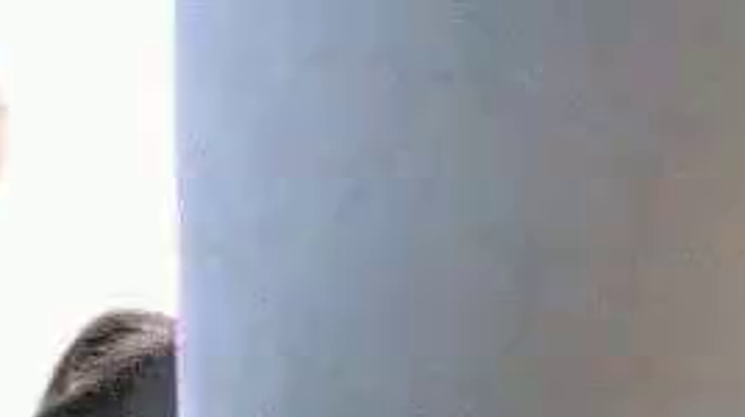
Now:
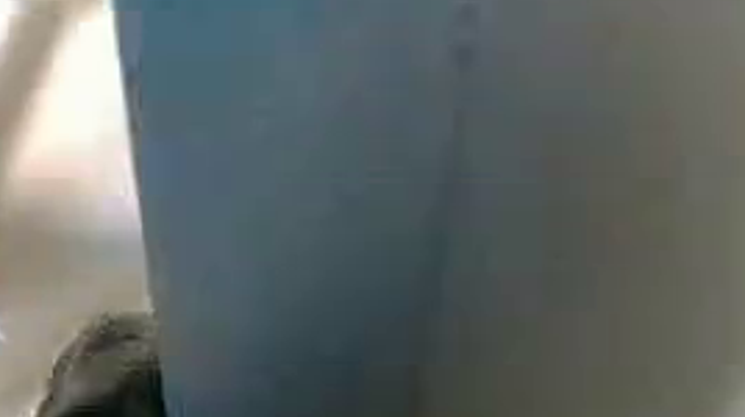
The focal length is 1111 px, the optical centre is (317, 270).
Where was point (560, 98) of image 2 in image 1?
out of view
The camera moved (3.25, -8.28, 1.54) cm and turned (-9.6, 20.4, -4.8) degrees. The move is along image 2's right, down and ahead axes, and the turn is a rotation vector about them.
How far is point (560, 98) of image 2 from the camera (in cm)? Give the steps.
Match in image 1: out of view, so can't triangulate
Depth ~ 5.3 cm
